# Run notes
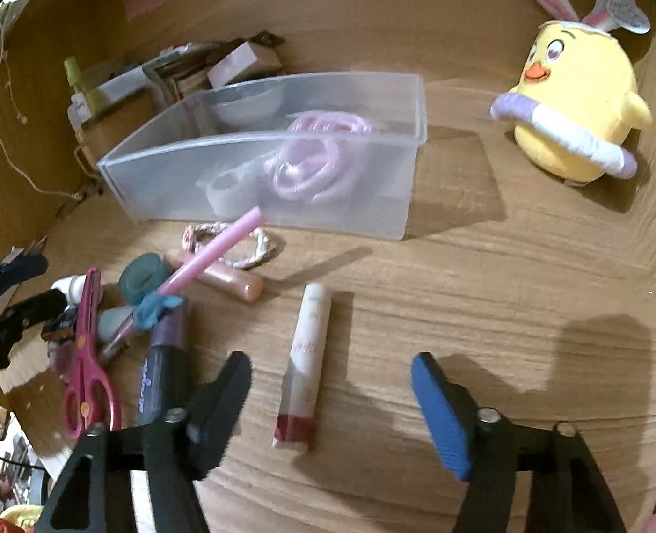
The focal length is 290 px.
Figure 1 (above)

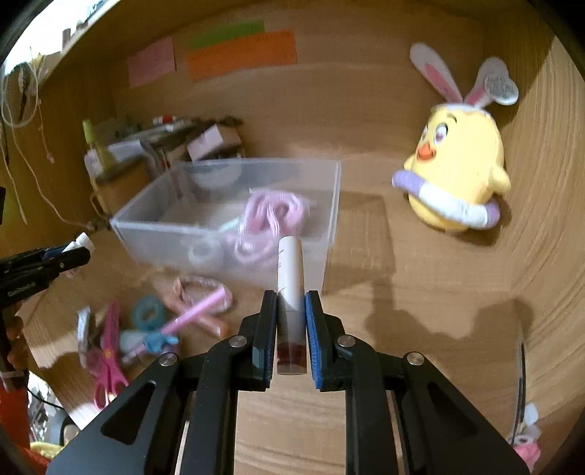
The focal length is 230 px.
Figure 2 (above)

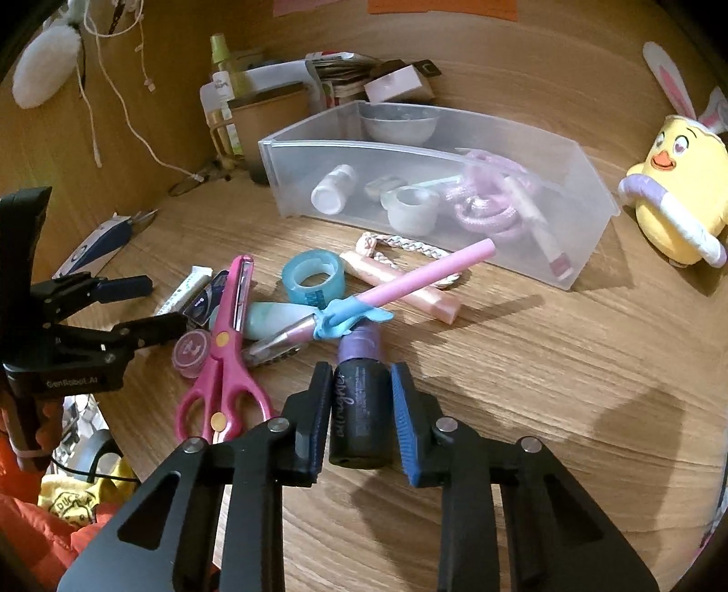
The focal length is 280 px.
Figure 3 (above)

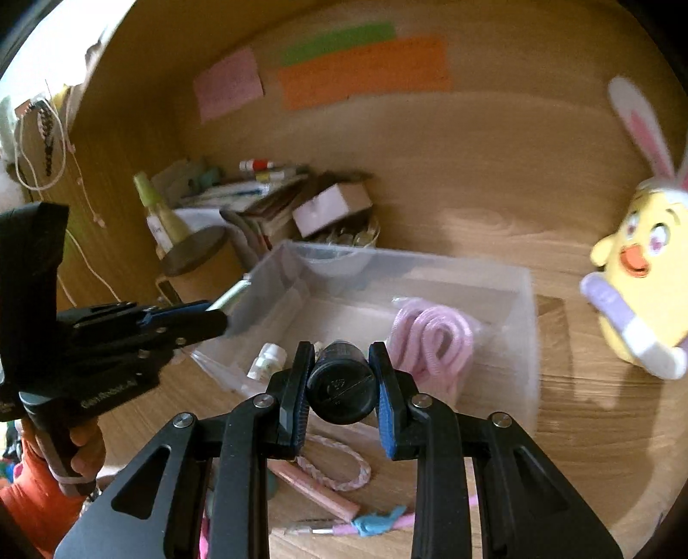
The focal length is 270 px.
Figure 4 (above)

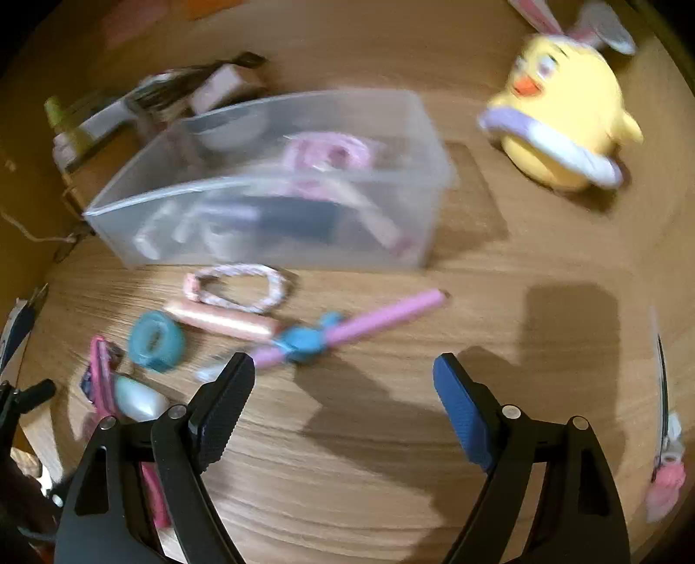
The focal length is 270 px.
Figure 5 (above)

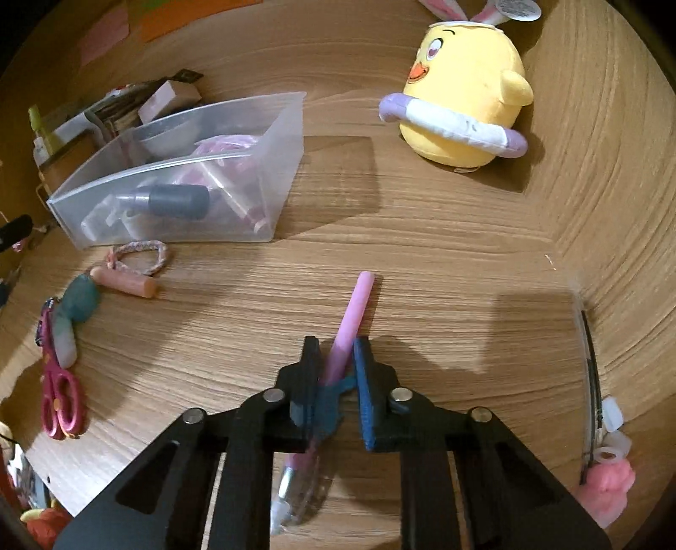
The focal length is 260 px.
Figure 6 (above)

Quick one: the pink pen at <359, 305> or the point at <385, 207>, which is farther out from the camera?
Comparing the pink pen at <359, 305> and the point at <385, 207>, the more distant object is the point at <385, 207>.
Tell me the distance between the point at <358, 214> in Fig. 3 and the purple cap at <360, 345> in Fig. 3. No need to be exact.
The vector from the point at <358, 214> in Fig. 3 to the purple cap at <360, 345> in Fig. 3 has a length of 12cm.
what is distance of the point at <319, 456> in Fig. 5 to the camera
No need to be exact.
The point at <319, 456> in Fig. 5 is at a depth of 11cm.
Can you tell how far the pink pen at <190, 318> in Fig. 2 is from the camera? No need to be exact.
The distance between the lens and the pink pen at <190, 318> in Fig. 2 is 16cm.
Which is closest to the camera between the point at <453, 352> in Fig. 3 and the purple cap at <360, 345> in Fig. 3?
Depth-wise, of the point at <453, 352> in Fig. 3 and the purple cap at <360, 345> in Fig. 3, the nearer is the purple cap at <360, 345> in Fig. 3.
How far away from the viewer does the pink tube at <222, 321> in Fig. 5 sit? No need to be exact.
Relative to the camera, the pink tube at <222, 321> in Fig. 5 sits at a depth of 15cm.
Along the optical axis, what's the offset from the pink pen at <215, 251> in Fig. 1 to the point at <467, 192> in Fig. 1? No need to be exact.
How much farther the point at <467, 192> in Fig. 1 is than the pink pen at <215, 251> in Fig. 1 from the camera: 8cm.
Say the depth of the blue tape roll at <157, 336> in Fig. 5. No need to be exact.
The z-distance from the camera to the blue tape roll at <157, 336> in Fig. 5 is 15cm.
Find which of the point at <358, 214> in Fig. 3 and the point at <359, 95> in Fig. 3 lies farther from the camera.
Of the point at <358, 214> in Fig. 3 and the point at <359, 95> in Fig. 3, the one with the larger depth is the point at <359, 95> in Fig. 3.
